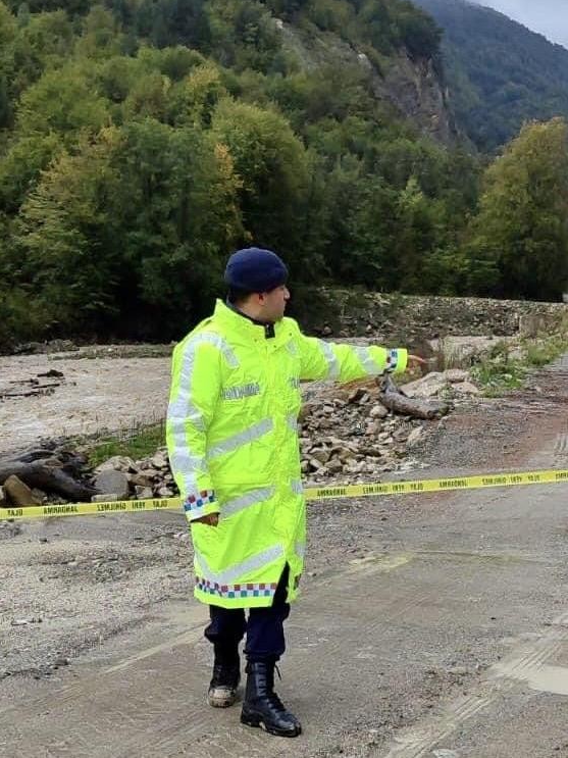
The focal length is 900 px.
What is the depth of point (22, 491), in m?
8.797
